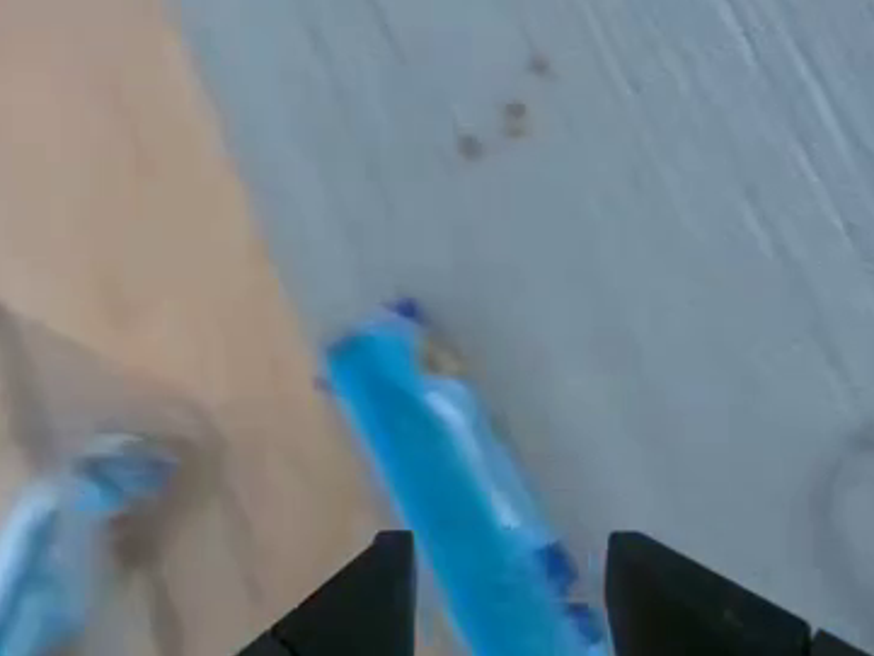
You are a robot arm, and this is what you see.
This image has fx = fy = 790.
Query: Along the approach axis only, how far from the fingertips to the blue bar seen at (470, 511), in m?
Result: 0.101 m
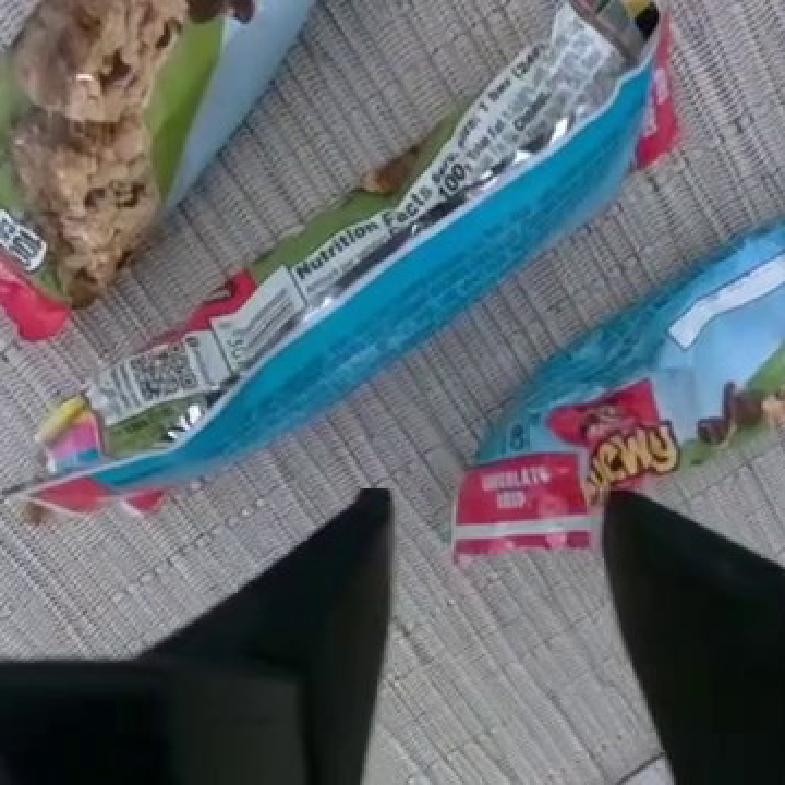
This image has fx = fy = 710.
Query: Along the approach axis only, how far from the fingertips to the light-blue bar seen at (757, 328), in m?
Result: 0.043 m
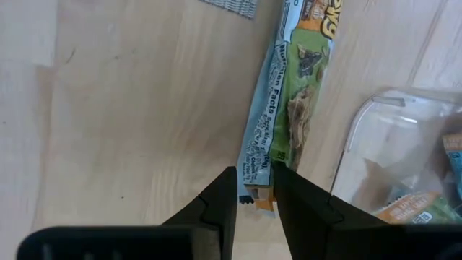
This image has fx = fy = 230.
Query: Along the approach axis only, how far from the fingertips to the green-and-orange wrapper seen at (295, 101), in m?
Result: 0.007 m
